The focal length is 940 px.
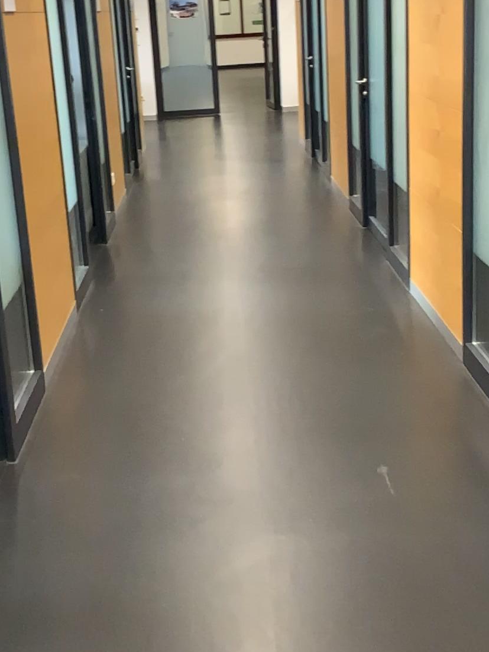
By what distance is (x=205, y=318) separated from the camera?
4820mm

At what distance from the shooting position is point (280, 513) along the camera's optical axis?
3.00 metres

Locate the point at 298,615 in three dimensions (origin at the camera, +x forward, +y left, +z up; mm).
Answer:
(2529, -138, -744)

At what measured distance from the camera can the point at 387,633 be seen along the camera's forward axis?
2443 millimetres

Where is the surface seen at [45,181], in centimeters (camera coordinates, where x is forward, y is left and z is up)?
(414, 88, 64)

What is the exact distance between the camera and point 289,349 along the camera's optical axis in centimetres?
436

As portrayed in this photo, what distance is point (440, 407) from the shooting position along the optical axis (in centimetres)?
371

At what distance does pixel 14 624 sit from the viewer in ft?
8.36

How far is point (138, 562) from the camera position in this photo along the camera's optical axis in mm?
2786

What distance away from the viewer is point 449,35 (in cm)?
389

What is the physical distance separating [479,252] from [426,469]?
3.55ft

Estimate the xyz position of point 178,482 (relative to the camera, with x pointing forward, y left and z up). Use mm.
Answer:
(3212, 220, -518)

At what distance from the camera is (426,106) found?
4358mm
